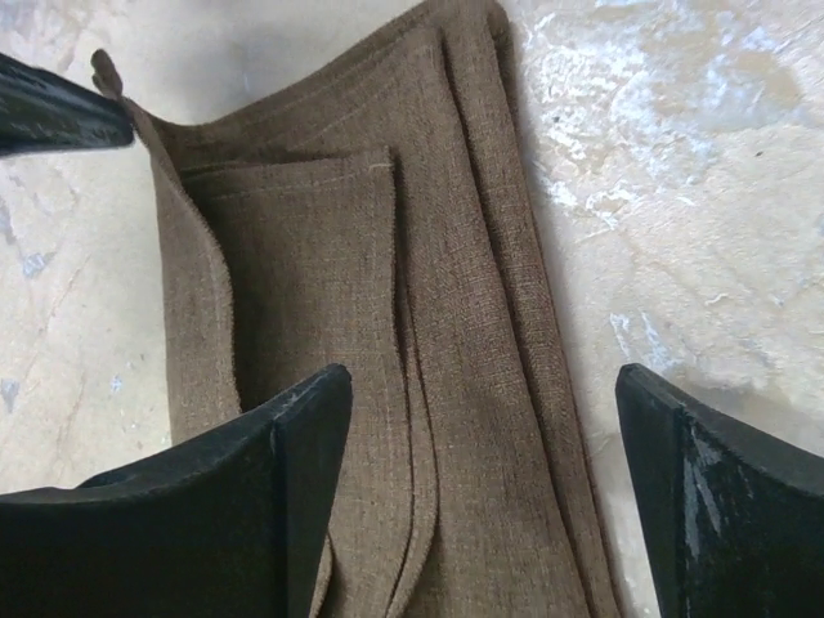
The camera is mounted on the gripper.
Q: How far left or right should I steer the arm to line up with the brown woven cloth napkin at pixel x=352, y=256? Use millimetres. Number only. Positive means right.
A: -47
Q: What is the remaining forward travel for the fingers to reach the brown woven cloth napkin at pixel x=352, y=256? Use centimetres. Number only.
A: 5.8
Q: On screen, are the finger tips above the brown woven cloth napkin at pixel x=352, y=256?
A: no
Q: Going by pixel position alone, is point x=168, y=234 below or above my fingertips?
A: above
